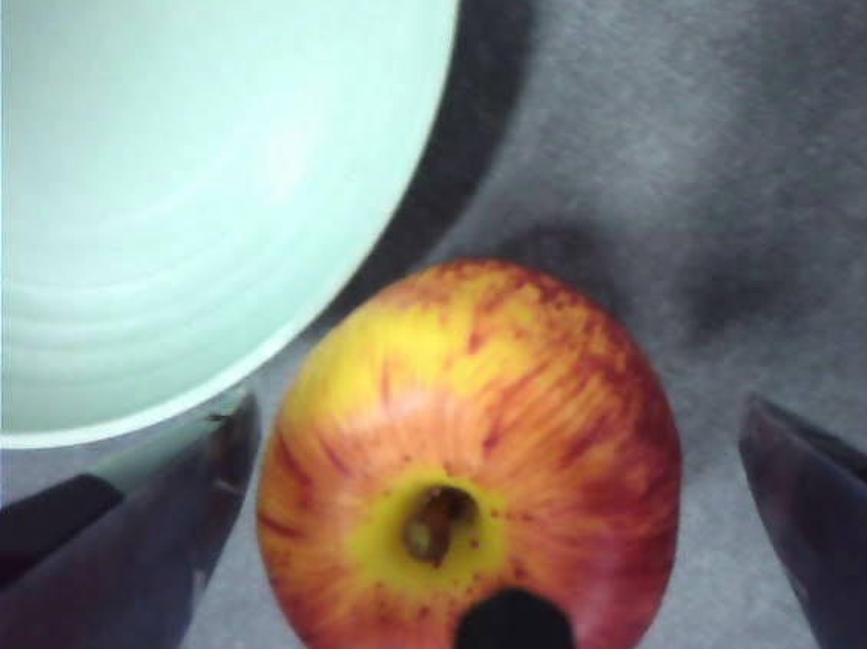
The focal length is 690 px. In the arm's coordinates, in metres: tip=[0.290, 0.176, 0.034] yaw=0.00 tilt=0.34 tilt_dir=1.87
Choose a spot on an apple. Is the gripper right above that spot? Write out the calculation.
Apple: at (468, 448)
Spot straight below the gripper: (502, 412)
Offset right in the picture ≈ -0.001 m
Offset up in the picture ≈ 0.004 m
Picture right, in the arm's axes = (cos(yaw), sin(yaw)) = (cos(0.00), sin(0.00)) = (1.000, 0.000)
Picture up, in the arm's axes = (-sin(yaw), cos(yaw)) = (0.000, 1.000)
Move = offset right × picture right + offset up × picture up = -0.001 × (1.000, 0.000) + 0.004 × (0.000, 1.000) = (-0.001, 0.004) m
Goal = tip + move = (0.290, 0.176) + (-0.001, 0.004) = (0.289, 0.180) m
Distance to move = √((-0.001)² + 0.004²) = 0.004 m
Lined up (within 0.02 m)? 0.004 < 0.02, so yes
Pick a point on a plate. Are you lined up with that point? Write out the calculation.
Plate: at (183, 144)
Spot straight below the gripper: (502, 412)
Offset right in the picture ≈ -0.078 m
Offset up in the picture ≈ 0.055 m
Picture right, in the arm's axes = (cos(yaw), sin(yaw)) = (cos(0.00), sin(0.00)) = (1.000, 0.000)
Picture up, in the arm's axes = (-sin(yaw), cos(yaw)) = (0.000, 1.000)
Move = offset right × picture right + offset up × picture up = -0.078 × (1.000, 0.000) + 0.055 × (0.000, 1.000) = (-0.078, 0.055) m
Goal = tip + move = (0.290, 0.176) + (-0.078, 0.055) = (0.212, 0.231) m
Distance to move = √((-0.078)² + 0.055²) = 0.095 m
Lined up (within 0.02 m)? 0.095 ≥ 0.02, so no
